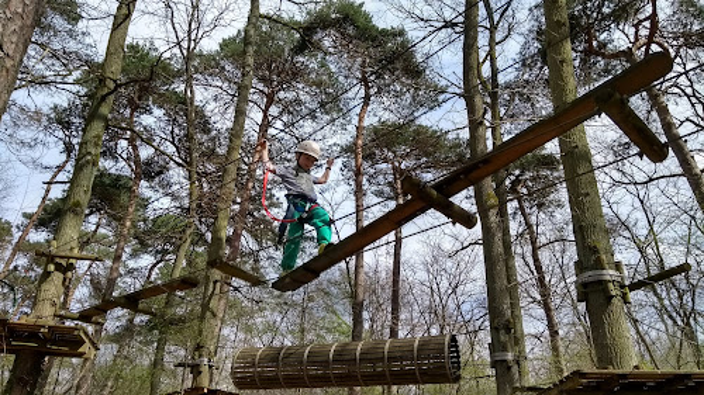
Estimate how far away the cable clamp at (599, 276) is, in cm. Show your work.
Edge pixels: (576, 277), (622, 275)
Real size ≈ 33.3 cm
Size in the image = √((622 - 576)² + (277 - 275)²) = 46 px
Focal length ≈ 580 px
Distance from the camera = focal length · real size / size in the image = 580 · 33.3 / 46 = 419.9 cm
